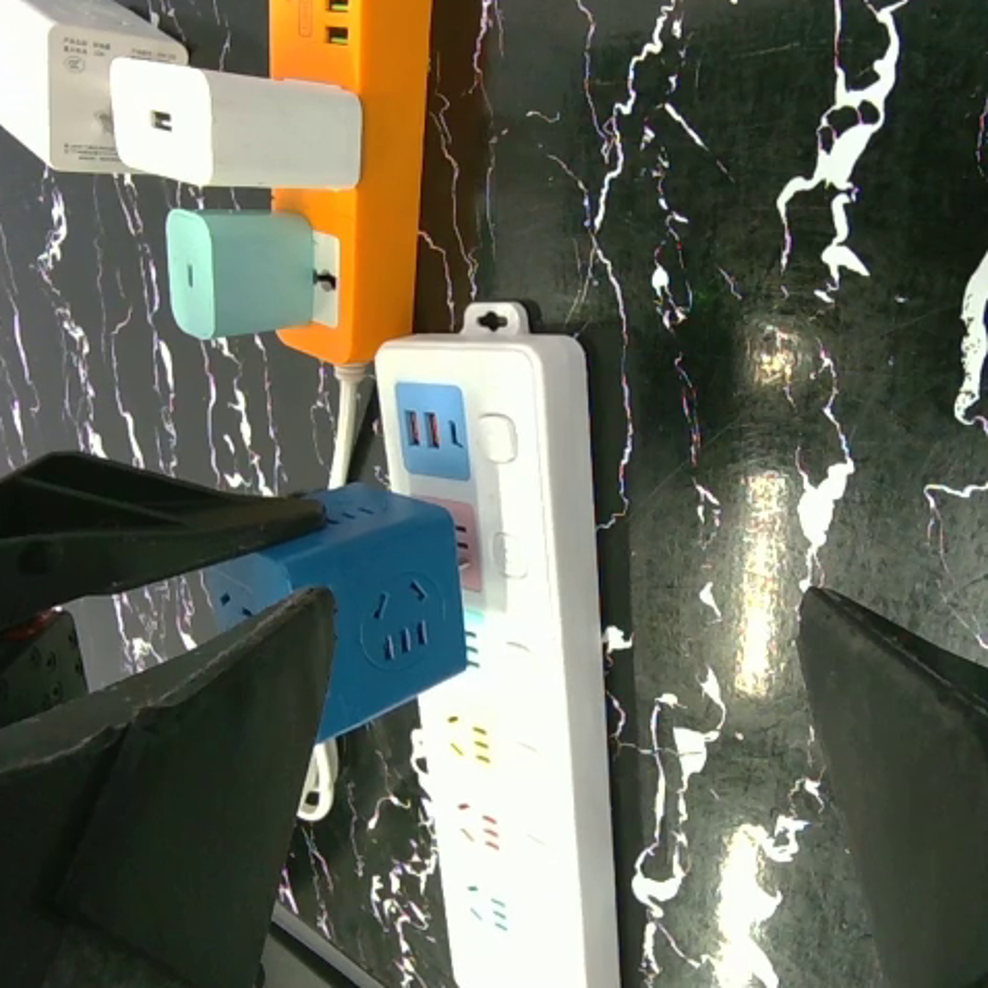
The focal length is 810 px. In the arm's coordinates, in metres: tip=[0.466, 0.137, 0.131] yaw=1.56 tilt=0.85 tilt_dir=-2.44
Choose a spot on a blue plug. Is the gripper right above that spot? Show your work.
Blue plug: at (384, 551)
Spot straight below the gripper: (805, 477)
Gap right in the image: about -0.098 m
Gap up in the image: about -0.021 m
Image right, in the arm's axes = (cos(yaw), sin(yaw)) = (cos(1.56), sin(1.56)) = (0.011, 1.000)
Image up, in the arm's axes = (-sin(yaw), cos(yaw)) = (-1.000, 0.011)
Move = gap right * image right + gap up * image up = -0.098 * (0.011, 1.000) + (-0.021) * (-1.000, 0.011) = (0.020, -0.098) m
Goal = tip + move = (0.466, 0.137) + (0.020, -0.098) = (0.486, 0.039) m
Distance to move = sqrt(0.020^2 + (-0.098)^2) = 0.100 m
Lined up (within 0.02 m)? 0.100 >= 0.02, so no
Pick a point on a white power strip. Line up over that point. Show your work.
White power strip: at (485, 407)
Spot straight below the gripper: (805, 477)
Gap right in the image: about -0.098 m
Gap up in the image: about 0.016 m
Image right, in the arm's axes = (cos(yaw), sin(yaw)) = (cos(1.56), sin(1.56)) = (0.011, 1.000)
Image up, in the arm's axes = (-sin(yaw), cos(yaw)) = (-1.000, 0.011)
Move = gap right * image right + gap up * image up = -0.098 * (0.011, 1.000) + 0.016 * (-1.000, 0.011) = (-0.017, -0.098) m
Goal = tip + move = (0.466, 0.137) + (-0.017, -0.098) = (0.449, 0.039) m
Distance to move = sqrt((-0.017)^2 + (-0.098)^2) = 0.099 m
Lined up before the move (within 0.02 m)? 0.099 >= 0.02, so no
